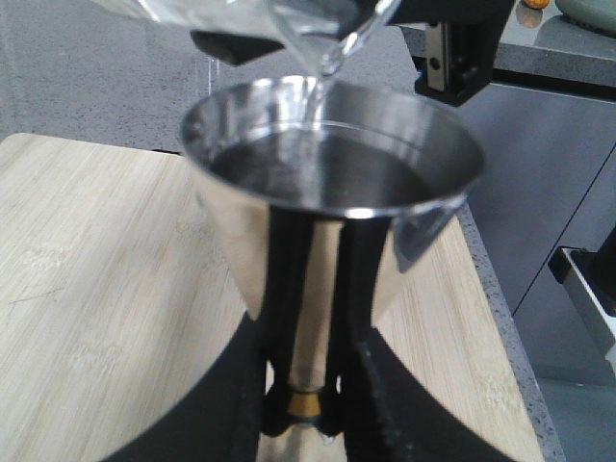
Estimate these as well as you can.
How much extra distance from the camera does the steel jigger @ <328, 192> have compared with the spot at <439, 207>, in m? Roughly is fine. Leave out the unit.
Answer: 0.04
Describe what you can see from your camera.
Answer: A shiny metal cup is held between black gripper fingers in the foreground, with a clear, transparent object above its opening. Below it is a light wooden board on a grey speckled surface. Past the edge of that surface, a grey floor and part of a dark object can be seen on the right.
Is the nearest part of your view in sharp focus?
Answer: No, it's a bit blurry.
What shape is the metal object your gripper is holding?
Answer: It is a cone-like cup with a wide round opening at the top that narrows toward the bottom.
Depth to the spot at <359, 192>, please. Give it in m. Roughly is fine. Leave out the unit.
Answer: 0.11
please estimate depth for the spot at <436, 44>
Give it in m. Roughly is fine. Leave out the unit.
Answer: 0.16
